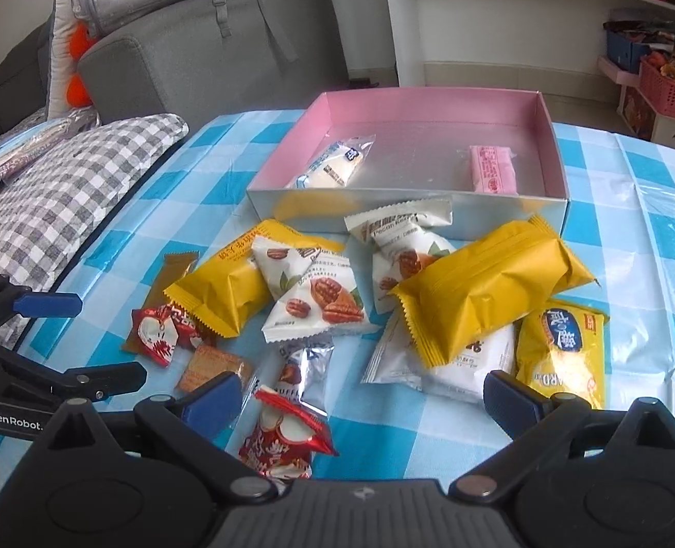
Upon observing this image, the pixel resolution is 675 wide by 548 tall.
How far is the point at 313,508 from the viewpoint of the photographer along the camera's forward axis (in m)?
0.051

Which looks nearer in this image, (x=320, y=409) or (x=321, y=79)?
(x=320, y=409)

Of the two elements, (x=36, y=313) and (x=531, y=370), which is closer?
(x=531, y=370)

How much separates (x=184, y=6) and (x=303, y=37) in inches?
17.17

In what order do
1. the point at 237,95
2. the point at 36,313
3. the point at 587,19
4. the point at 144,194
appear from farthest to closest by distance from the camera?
the point at 587,19 → the point at 237,95 → the point at 144,194 → the point at 36,313

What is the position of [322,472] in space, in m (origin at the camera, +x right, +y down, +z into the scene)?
(-0.010, 0.109, 0.192)

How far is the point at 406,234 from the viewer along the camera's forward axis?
9.26 inches

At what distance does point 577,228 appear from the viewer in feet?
0.868

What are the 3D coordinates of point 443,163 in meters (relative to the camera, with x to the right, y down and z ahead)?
(0.100, -0.106, 0.348)

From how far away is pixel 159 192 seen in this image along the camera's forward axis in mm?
430

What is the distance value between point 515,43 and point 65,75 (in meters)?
1.346

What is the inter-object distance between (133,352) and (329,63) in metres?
1.041

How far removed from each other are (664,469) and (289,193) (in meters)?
0.293

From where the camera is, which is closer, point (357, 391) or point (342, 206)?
point (357, 391)

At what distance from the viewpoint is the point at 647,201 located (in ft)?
0.871

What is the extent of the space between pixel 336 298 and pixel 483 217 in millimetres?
121

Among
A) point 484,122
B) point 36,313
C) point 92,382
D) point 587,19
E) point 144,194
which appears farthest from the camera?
point 587,19

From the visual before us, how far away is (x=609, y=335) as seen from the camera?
0.654 feet

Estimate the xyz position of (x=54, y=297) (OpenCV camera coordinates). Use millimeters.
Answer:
(-208, 15, 224)

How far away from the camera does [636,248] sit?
0.238 metres

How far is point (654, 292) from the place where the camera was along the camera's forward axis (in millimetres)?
209

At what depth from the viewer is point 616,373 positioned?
0.182m

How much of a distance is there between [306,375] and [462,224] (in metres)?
0.155
